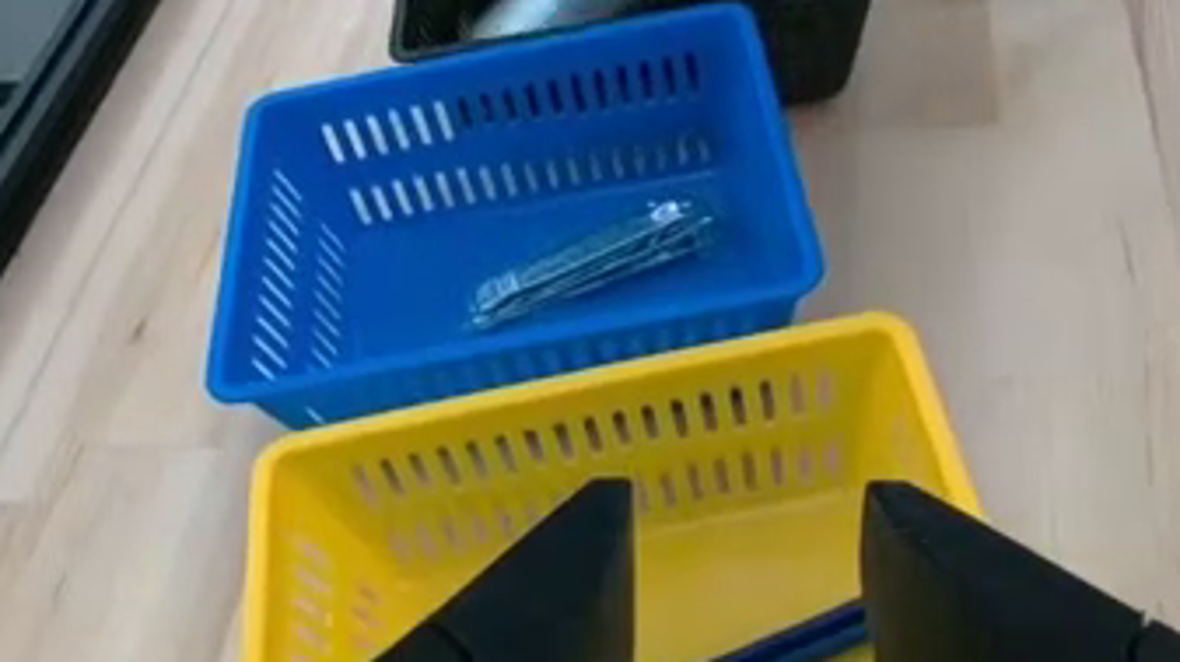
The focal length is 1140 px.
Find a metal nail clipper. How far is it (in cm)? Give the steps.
Position in the image: (586, 257)
Edges: (473, 307), (708, 213)
Apparent span = √((708 − 473)² + (307 − 213)²) = 253 px
Physical span ≈ 7.6 cm
Distance from the camera = focal length × physical span / apparent span = 1140 × 7.6 / 253 = 34.2 cm
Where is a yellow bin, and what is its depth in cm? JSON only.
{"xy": [740, 572], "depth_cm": 28.4}
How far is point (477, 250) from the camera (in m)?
0.364
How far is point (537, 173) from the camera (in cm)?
36.7
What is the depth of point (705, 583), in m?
0.284
